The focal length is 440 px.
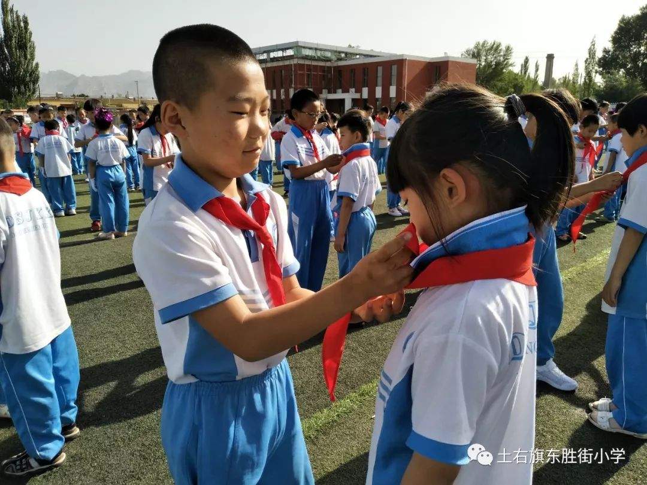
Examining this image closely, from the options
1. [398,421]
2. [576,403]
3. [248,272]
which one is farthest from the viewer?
[576,403]

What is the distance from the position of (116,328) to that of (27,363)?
1.82 m

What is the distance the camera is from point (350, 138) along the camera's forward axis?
13.7ft

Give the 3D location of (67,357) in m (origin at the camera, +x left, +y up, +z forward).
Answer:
(1.52, -0.68, 2.64)

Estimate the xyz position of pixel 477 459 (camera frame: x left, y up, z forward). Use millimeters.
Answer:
(-376, -529, 1083)

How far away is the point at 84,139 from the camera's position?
1026 centimetres

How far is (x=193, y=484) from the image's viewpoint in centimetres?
138

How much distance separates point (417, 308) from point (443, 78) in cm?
64

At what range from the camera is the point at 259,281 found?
1.40 m

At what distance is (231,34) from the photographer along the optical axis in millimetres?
1260

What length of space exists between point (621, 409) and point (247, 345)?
2.63 metres

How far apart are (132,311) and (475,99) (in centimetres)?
429

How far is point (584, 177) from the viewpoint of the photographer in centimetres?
644

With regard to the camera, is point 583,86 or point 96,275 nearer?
point 96,275

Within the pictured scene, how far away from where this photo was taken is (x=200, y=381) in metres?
1.35

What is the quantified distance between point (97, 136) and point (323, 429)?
610 centimetres

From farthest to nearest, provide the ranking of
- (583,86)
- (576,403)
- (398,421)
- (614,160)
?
1. (583,86)
2. (614,160)
3. (576,403)
4. (398,421)

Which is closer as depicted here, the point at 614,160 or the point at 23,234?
the point at 23,234

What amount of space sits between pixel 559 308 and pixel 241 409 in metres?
2.56

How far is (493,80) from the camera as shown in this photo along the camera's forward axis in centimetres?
5556

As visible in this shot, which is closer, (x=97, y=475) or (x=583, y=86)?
(x=97, y=475)

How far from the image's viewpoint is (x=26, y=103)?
3750 centimetres

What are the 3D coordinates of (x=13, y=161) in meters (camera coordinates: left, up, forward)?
(1.72, 0.45, 2.46)
